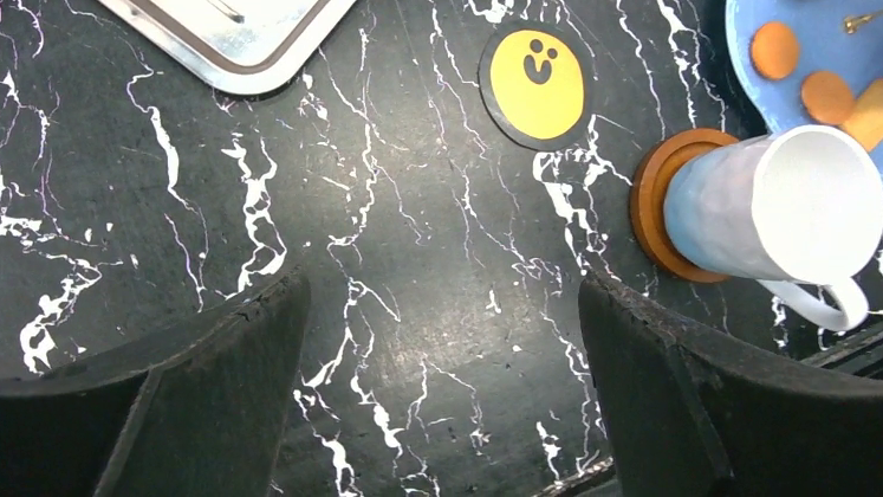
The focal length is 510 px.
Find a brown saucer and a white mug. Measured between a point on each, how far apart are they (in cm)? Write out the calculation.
Brown saucer: pixel (698, 141), depth ≈ 35.9 cm
White mug: pixel (774, 201), depth ≈ 28.6 cm
Gap across the image ≈ 4.6 cm
Depth gap = 35.9 − 28.6 = 7.3 cm
Total distance = √(gap across the image² + depth gap²) = √(4.6² + 7.3²) = 8.6 cm
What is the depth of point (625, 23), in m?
0.366
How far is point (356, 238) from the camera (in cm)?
32.1
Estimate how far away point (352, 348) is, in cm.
31.8
